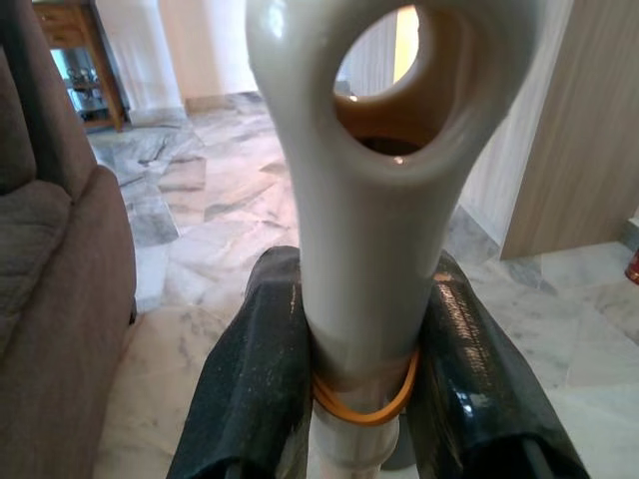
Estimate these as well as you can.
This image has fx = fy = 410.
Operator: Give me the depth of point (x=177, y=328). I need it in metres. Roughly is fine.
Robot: 1.08 m
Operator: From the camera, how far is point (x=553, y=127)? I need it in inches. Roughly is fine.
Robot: 39 in
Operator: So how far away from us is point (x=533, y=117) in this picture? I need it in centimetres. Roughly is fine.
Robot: 101 cm
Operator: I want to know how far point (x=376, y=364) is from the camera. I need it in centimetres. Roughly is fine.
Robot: 7 cm
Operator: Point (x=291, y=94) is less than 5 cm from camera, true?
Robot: no
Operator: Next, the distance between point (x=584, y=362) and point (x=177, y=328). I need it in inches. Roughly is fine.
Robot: 40 in
